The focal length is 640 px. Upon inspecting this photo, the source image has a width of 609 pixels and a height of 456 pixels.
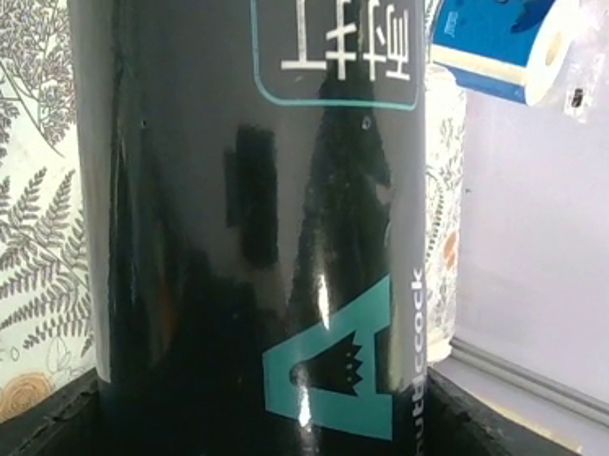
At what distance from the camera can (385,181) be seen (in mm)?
105

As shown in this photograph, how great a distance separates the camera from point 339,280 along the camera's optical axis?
10.0 cm

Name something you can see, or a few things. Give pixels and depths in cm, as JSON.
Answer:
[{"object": "tube", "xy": [258, 302], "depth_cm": 9.6}]

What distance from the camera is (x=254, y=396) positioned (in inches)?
3.77

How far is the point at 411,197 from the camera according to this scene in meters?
0.112

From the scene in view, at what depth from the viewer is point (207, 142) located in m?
0.095

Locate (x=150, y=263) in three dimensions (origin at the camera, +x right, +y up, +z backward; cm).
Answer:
(-2.4, -0.6, -9.9)

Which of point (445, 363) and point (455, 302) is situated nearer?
point (455, 302)

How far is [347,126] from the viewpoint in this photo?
10.0cm

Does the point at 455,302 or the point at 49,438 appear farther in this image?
the point at 455,302

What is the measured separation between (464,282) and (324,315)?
96.3 cm

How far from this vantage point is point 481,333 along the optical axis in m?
1.086

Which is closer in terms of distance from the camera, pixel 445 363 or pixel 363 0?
pixel 363 0

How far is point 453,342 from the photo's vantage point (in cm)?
112.3

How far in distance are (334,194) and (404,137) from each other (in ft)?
0.062

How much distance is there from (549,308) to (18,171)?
820mm

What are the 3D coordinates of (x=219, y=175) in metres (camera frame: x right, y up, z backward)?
(-0.013, 0.008, -0.095)

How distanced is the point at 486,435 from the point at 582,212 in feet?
2.525
